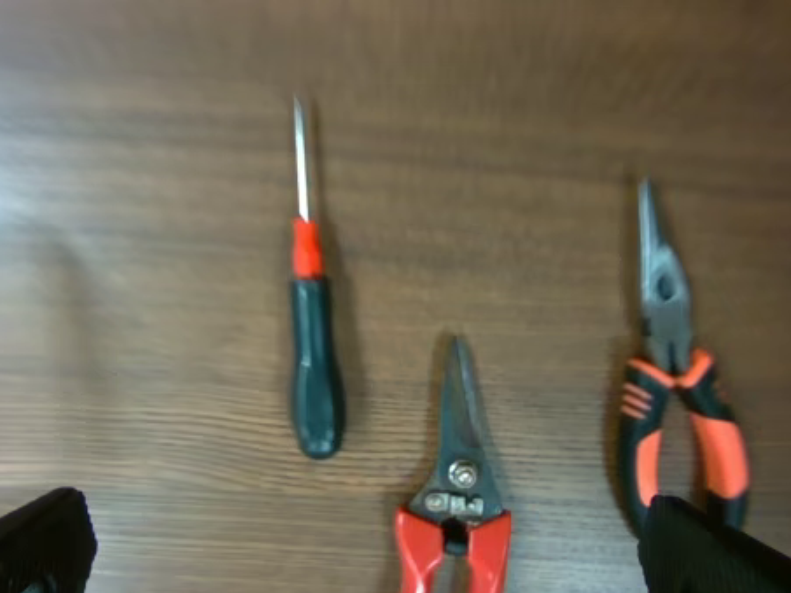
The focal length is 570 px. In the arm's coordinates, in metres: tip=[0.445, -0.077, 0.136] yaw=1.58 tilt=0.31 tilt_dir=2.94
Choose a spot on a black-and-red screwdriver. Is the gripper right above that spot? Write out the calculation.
Black-and-red screwdriver: at (319, 385)
Going straight down, the gripper lands at: (344, 350)
Offset right in the picture ≈ -0.010 m
Offset up in the picture ≈ -0.011 m
Picture right, in the arm's axes = (cos(yaw), sin(yaw)) = (cos(1.58), sin(1.58)) = (-0.009, 1.000)
Picture up, in the arm's axes = (-sin(yaw), cos(yaw)) = (-1.000, -0.009)
Move = offset right · picture right + offset up · picture up = -0.010 · (-0.009, 1.000) + (-0.011) · (-1.000, -0.009) = (0.011, -0.010) m
Target = tip + move = (0.445, -0.077) + (0.011, -0.010) = (0.456, -0.087) m
Length of the move = √(0.011² + (-0.010)²) = 0.015 m
Lined up (within 0.02 m)? 0.015 < 0.02, so yes
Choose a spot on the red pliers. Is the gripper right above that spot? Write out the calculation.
Red pliers: at (454, 518)
Going straight down, the gripper lands at: (344, 350)
Offset right in the picture ≈ 0.048 m
Offset up in the picture ≈ -0.073 m
Picture right, in the arm's axes = (cos(yaw), sin(yaw)) = (cos(1.58), sin(1.58)) = (-0.009, 1.000)
Picture up, in the arm's axes = (-sin(yaw), cos(yaw)) = (-1.000, -0.009)
Move = offset right · picture right + offset up · picture up = 0.048 · (-0.009, 1.000) + (-0.073) · (-1.000, -0.009) = (0.073, 0.049) m
Target = tip + move = (0.445, -0.077) + (0.073, 0.049) = (0.518, -0.028) m
Length of the move = √(0.073² + 0.049²) = 0.088 m
Lined up (within 0.02 m)? 0.088 ≥ 0.02, so no
